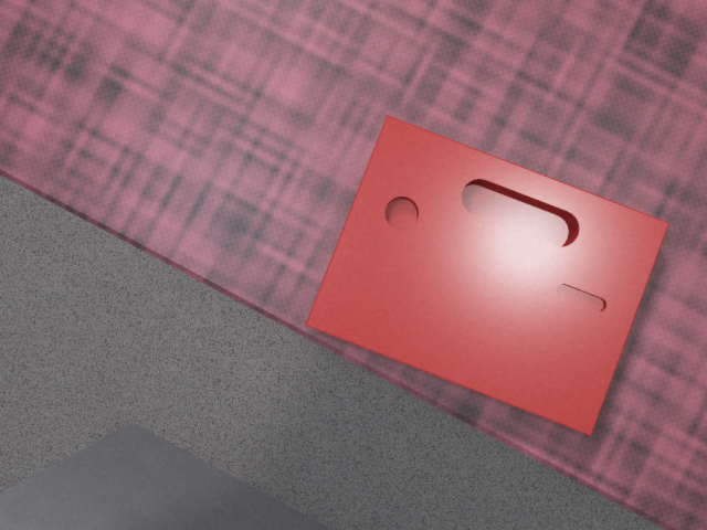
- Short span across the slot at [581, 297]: 0.2 inches
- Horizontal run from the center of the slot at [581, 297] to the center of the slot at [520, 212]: 1.4 inches
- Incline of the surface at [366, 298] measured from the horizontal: 0°
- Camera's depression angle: 87°
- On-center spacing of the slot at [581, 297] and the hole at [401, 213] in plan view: 2.6 inches
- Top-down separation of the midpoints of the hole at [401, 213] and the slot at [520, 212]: 1.6 inches
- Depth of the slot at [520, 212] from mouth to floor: 0.5 inches
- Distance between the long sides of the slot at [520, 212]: 0.5 inches
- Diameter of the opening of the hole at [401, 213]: 0.5 inches
